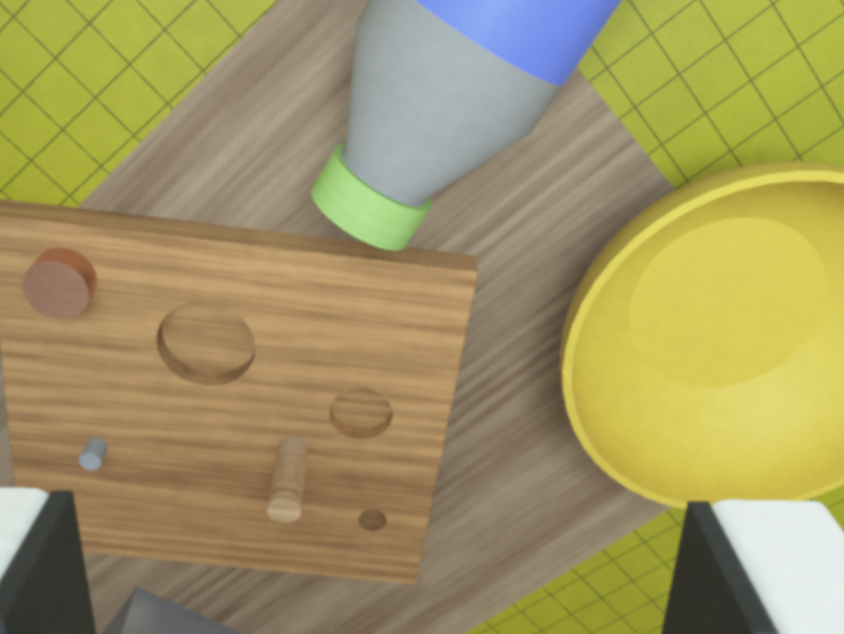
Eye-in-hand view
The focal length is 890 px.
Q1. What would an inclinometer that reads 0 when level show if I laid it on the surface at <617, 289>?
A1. 31 degrees

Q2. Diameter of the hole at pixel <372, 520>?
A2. 0.010 m

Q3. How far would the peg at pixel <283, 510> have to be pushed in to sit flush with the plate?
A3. 0.031 m

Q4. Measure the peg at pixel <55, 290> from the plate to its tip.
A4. 0.009 m

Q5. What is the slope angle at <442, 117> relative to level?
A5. 24 degrees

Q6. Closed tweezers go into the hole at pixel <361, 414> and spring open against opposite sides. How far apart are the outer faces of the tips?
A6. 0.021 m

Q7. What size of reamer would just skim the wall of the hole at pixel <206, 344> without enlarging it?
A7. 0.031 m

